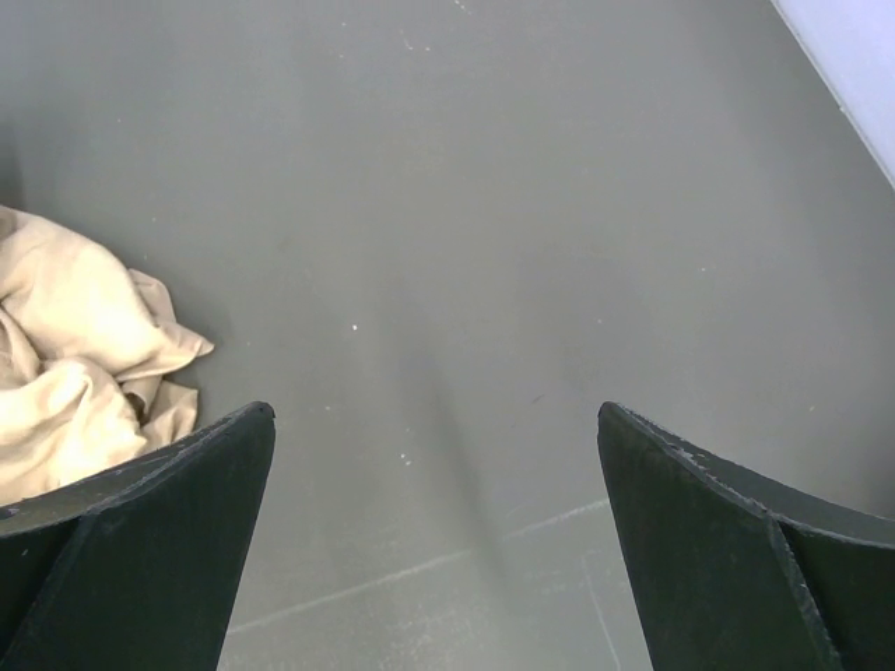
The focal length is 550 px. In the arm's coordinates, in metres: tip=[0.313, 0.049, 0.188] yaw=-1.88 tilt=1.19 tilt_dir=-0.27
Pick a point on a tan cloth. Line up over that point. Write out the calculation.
Tan cloth: at (91, 336)
Where the gripper would land: (465, 469)
Gap right in the picture ≈ -0.218 m
Gap up in the picture ≈ 0.074 m
Picture right, in the arm's axes = (cos(yaw), sin(yaw)) = (cos(-1.88), sin(-1.88)) = (-0.304, -0.953)
Picture up, in the arm's axes = (-sin(yaw), cos(yaw)) = (0.953, -0.304)
Move = gap right · picture right + gap up · picture up = -0.218 · (-0.304, -0.953) + 0.074 · (0.953, -0.304) = (0.137, 0.185) m
Goal = tip + move = (0.313, 0.049) + (0.137, 0.185) = (0.450, 0.234) m
Distance to move = √(0.137² + 0.185²) = 0.230 m
Lined up before the move (within 0.02 m)? 0.230 ≥ 0.02, so no
